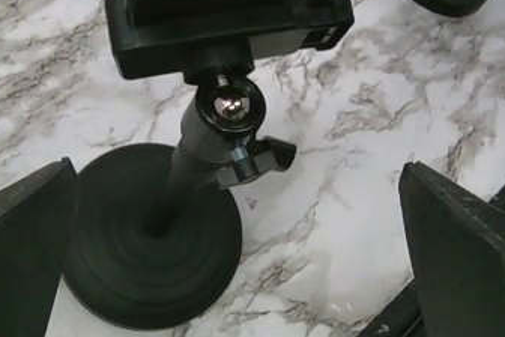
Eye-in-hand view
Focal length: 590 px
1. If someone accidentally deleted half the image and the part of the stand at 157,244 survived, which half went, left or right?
Right.
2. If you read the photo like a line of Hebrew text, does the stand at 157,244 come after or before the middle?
After.
